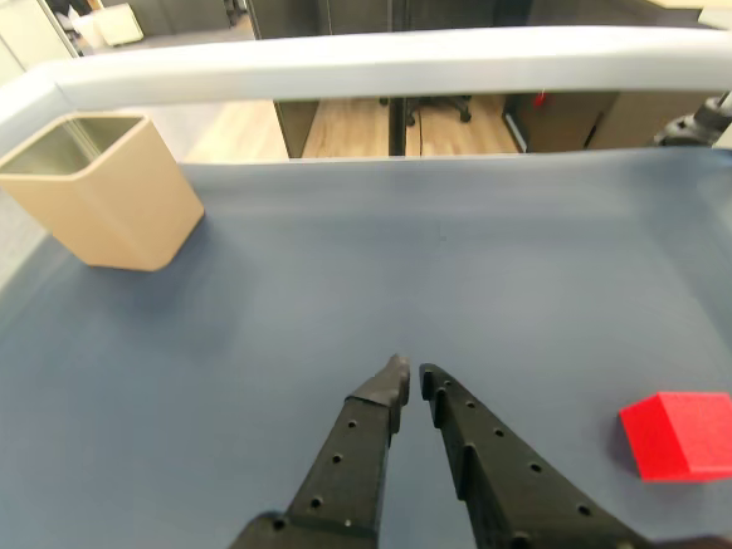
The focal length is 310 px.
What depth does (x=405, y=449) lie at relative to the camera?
0.184m

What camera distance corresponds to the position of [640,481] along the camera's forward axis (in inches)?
6.75

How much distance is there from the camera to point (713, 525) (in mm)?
157

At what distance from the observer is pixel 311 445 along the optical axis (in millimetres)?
193

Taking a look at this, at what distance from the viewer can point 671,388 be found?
0.201 m

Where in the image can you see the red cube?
(691, 435)

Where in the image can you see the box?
[97, 189]

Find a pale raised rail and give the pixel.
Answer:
(388, 63)

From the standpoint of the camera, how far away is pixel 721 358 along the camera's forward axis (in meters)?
0.210

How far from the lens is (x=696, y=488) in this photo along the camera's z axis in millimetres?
168

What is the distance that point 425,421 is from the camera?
192 mm
